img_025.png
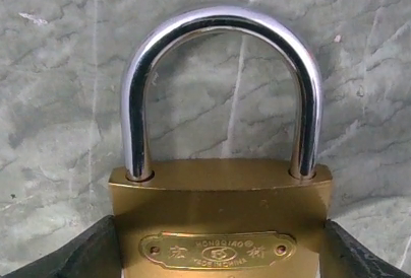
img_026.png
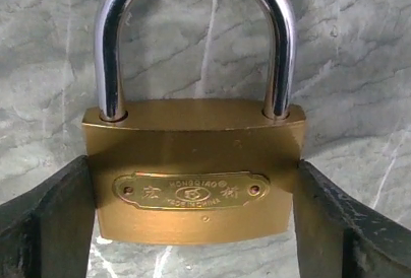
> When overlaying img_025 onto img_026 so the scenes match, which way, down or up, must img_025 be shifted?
up
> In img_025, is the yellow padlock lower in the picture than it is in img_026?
yes
